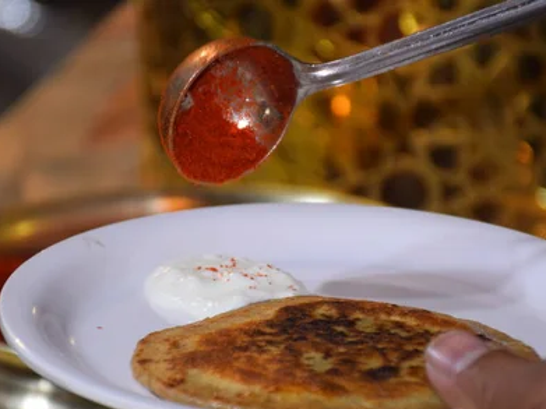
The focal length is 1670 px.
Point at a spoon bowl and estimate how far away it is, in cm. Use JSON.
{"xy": [226, 108], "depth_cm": 46.1}
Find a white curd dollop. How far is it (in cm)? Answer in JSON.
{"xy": [214, 286], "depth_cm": 45.8}
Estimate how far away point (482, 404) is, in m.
0.38
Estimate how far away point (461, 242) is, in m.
0.49
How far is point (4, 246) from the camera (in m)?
0.53
